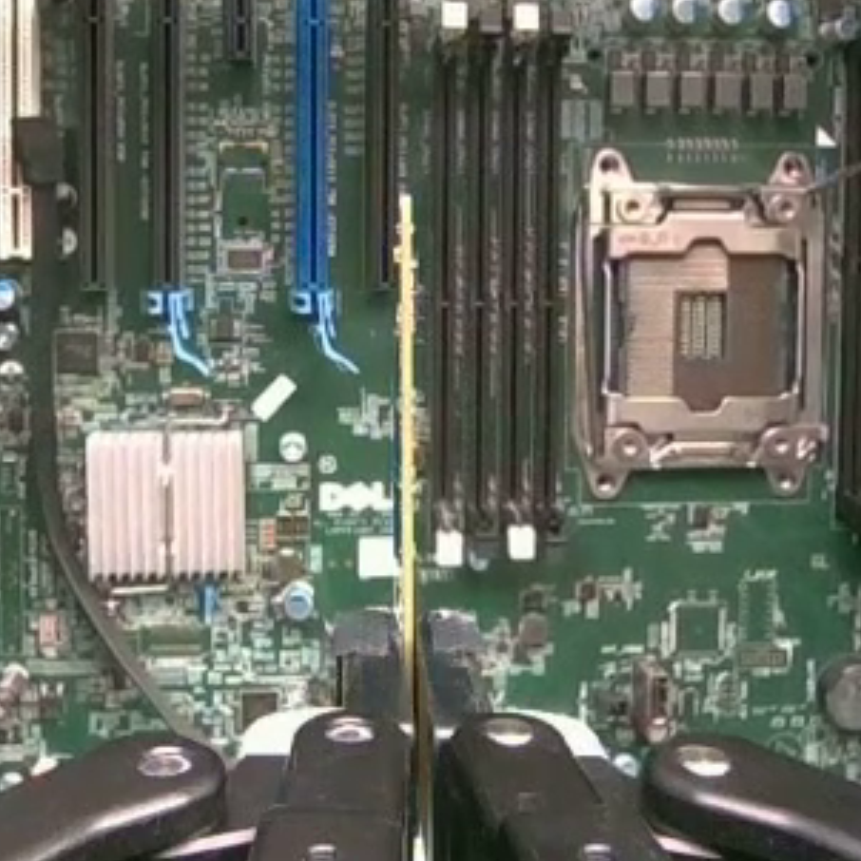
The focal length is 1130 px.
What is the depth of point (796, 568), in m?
0.34
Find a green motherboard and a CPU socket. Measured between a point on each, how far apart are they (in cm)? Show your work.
Green motherboard: at (679, 1), depth ≈ 32.7 cm
CPU socket: at (697, 277), depth ≈ 33.5 cm
Offset in the image plane ≈ 8.1 cm
Depth offset = 33.5 - 32.7 = 0.8 cm
Total distance = √(offset in the image plane² + depth offset²) = √(8.1² + 0.8²) = 8.1 cm
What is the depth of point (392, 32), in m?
0.32
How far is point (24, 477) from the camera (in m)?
0.33
